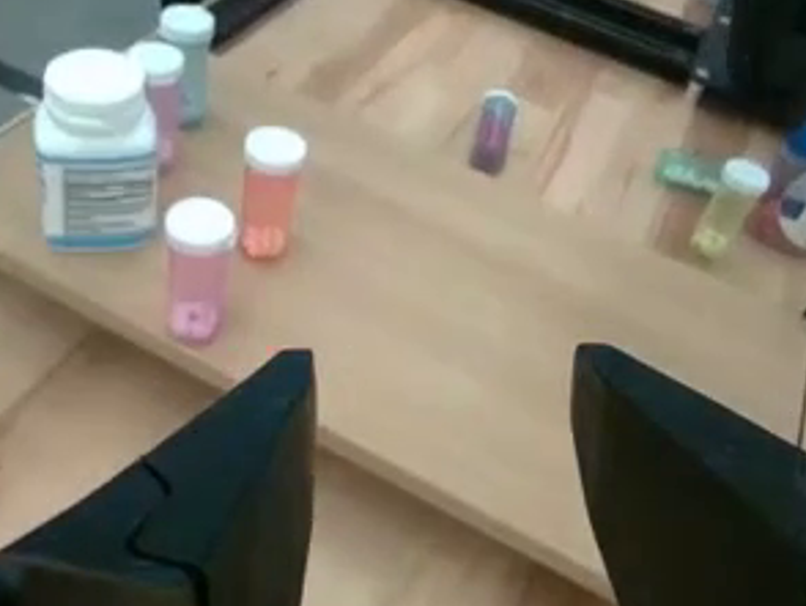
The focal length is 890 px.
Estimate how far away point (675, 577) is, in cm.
7.8
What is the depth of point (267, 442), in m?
0.078
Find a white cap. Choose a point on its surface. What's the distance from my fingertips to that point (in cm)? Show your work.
Where the fingertips would meet: pixel (444, 388), depth ~ 11.0 cm
White cap: pixel (198, 220), depth ~ 33.6 cm
Ahead = object depth - fingertip depth = 33.6 - 11.0 = 22.6 cm
Right of the fingertips ~ -7.2 cm
Down from the fingertips ~ -2.4 cm
Total distance = sqrt(ahead**2 + right**2 + down**2) = sqrt(22.6**2 + (-7.2)**2 + (-2.4)**2) = 23.8 cm
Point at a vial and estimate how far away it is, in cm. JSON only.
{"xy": [272, 143], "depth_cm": 37.9}
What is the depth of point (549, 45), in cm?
71.0
